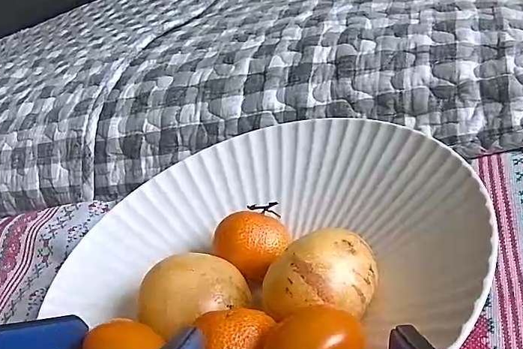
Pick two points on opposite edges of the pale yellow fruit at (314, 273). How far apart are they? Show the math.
Physical size ~ 4.3 cm
Edges: (266, 274), (377, 272)
Apparent size = sqrt((377 - 266)**2 + (274 - 272)**2) = 111 px
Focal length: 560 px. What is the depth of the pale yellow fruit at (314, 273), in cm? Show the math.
Distance = focal length * physical size / apparent size = 560 * 4.3 / 111 = 21.7 cm
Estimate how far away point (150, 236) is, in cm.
29.9
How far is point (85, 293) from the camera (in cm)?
26.8
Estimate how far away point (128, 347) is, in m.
0.207
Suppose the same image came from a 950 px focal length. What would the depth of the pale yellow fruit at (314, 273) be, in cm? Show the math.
Distance = focal length * physical size / apparent size = 950 * 4.3 / 111 = 36.8 cm
